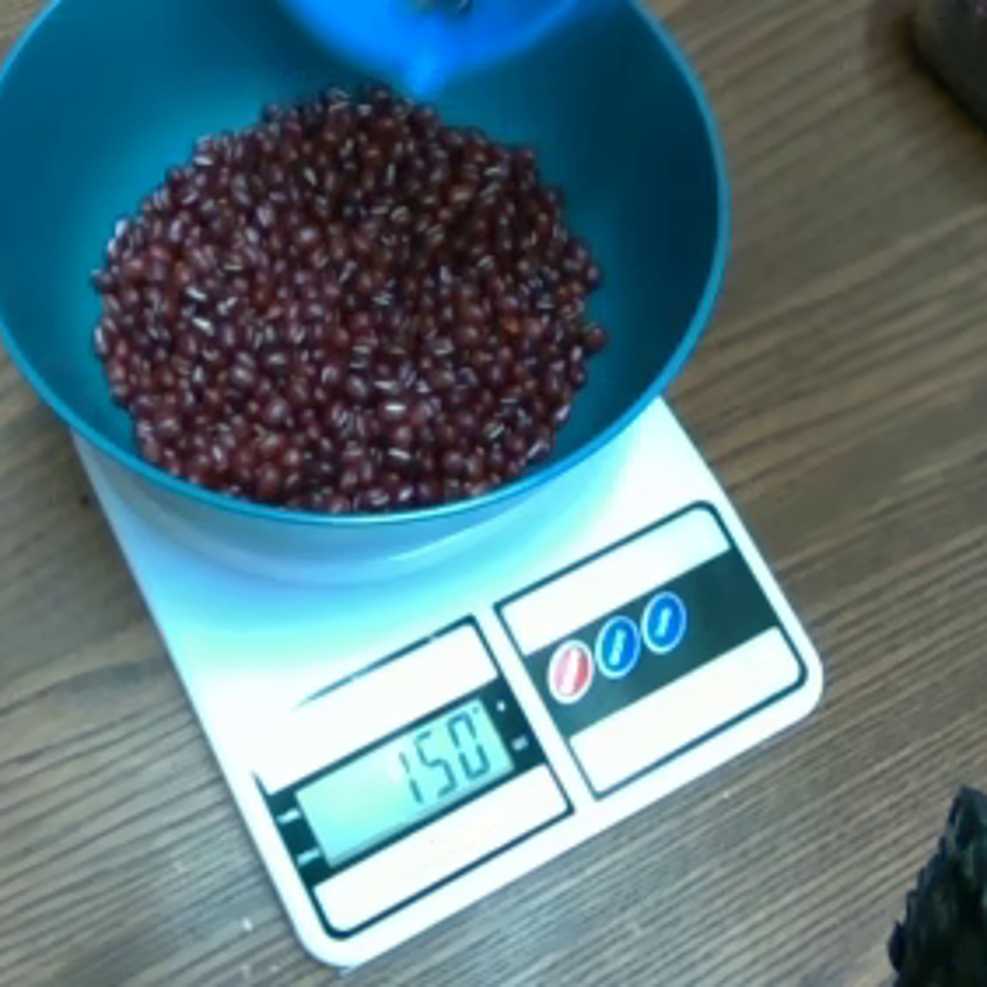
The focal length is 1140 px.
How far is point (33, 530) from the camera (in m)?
0.322
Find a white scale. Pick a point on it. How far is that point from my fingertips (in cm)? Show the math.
Where the fingertips would meet: pixel (382, 881), depth ≈ 9.5 cm
White scale: pixel (463, 701), depth ≈ 29.0 cm
Ahead = object depth − fingertip depth = 29.0 − 9.5 = 19.5 cm
Right of the fingertips ≈ 1.9 cm
Down from the fingertips ≈ 2.3 cm
Distance = √(ahead² + right² + down²) = √(19.5² + 1.9² + 2.3²) = 19.7 cm
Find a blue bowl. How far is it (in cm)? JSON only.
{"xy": [152, 61], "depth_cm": 29.2}
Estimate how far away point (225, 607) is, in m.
0.294
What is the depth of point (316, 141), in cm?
31.1
